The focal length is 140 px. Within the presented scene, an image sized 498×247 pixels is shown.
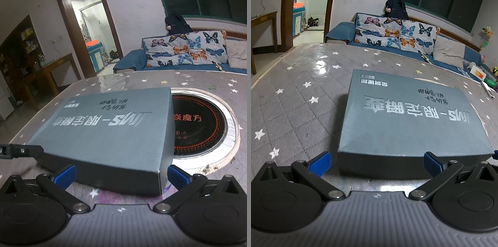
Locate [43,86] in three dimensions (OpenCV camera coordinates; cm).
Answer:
(-195.1, -91.3, 299.0)

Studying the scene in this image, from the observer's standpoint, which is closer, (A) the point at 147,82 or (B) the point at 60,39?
(A) the point at 147,82

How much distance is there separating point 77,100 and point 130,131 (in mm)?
199

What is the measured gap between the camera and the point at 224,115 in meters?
0.279

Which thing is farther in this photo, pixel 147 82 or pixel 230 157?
pixel 147 82

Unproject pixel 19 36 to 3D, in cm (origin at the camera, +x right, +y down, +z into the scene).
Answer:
(-241.8, -210.6, 216.3)

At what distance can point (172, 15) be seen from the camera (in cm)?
140.4

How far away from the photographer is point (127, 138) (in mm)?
190

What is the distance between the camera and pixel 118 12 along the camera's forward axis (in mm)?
1614

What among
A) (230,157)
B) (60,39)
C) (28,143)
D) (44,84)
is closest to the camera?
(230,157)

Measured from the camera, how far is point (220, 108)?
0.991 ft

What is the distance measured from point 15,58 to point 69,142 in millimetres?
4519

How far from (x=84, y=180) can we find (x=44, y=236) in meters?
0.195

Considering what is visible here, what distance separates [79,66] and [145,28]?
1358mm

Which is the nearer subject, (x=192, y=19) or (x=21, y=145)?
(x=21, y=145)

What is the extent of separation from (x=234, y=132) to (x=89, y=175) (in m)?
0.297

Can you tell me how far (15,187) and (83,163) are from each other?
4.68 inches

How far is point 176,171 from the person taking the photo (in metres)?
0.107

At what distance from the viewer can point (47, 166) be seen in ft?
0.867

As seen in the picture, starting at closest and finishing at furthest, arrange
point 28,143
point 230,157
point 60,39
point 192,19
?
point 230,157 → point 28,143 → point 192,19 → point 60,39

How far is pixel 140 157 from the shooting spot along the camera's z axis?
161 millimetres

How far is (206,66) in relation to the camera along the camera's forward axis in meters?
1.362

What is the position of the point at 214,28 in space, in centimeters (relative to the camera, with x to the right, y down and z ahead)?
(157.5, -165.7, 165.3)
